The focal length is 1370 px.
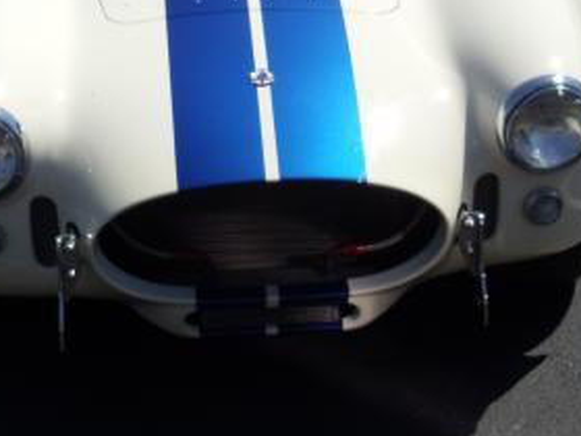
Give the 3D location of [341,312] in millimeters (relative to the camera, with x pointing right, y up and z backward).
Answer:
(115, -213, -3135)

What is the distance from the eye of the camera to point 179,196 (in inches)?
118

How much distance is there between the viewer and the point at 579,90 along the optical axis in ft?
10.4

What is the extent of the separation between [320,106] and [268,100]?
0.12 m

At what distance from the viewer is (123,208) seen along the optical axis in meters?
2.97

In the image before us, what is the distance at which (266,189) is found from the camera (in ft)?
9.99

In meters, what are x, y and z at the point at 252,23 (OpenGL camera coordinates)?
(-0.09, 0.48, -3.35)

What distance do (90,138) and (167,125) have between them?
0.58 ft

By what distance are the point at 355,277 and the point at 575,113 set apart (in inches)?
25.1

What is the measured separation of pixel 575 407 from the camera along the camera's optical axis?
3367mm

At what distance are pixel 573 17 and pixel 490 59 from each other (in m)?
0.32

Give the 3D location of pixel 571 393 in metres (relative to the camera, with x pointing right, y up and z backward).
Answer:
(0.69, -0.43, -3.43)

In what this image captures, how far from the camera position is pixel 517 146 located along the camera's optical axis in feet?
10.3

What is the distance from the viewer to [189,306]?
306 centimetres

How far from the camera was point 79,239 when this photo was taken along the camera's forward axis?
3.03m

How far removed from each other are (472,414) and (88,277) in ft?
3.26

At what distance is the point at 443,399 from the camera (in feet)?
11.2

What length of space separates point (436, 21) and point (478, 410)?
3.16 ft
